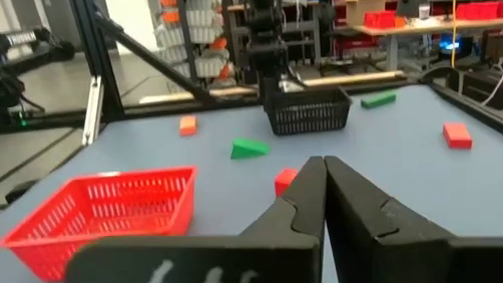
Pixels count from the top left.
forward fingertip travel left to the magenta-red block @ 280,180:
235 millimeters
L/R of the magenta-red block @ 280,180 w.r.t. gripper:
Left
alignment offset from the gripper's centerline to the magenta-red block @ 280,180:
23 millimeters to the left and 153 millimeters down
